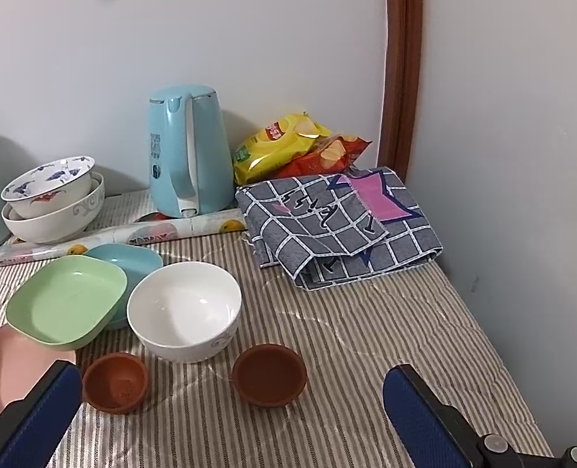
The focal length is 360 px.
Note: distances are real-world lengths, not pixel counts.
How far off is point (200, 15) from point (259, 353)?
558mm

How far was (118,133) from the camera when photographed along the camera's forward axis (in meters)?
0.60

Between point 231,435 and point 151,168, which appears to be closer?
point 231,435

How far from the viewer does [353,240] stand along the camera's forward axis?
498 mm

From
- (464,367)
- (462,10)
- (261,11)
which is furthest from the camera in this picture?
(261,11)

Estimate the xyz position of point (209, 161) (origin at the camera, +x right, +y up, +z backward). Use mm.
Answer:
(-119, 114, -535)

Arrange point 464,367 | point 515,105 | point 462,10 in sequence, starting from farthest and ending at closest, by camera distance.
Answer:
point 462,10 → point 515,105 → point 464,367

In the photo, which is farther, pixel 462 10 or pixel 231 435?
pixel 462 10

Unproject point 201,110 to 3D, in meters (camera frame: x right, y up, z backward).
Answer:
(-0.124, 0.186, -0.497)

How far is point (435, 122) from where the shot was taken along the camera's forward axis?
62.9cm

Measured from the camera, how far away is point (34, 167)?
0.57 m

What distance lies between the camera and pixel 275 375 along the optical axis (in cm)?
33.6

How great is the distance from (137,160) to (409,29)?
1.967ft

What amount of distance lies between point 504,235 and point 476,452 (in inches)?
20.99

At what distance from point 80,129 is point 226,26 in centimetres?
33.2

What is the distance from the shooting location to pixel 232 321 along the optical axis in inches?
13.14

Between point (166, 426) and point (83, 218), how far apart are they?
14.22 inches

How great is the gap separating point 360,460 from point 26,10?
0.82 m

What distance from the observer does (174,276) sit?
0.40 m

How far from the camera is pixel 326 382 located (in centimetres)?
34.8

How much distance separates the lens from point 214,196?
562 mm

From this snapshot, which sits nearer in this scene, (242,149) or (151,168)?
(151,168)

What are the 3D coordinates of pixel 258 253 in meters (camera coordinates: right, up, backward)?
(-0.041, -0.027, -0.487)
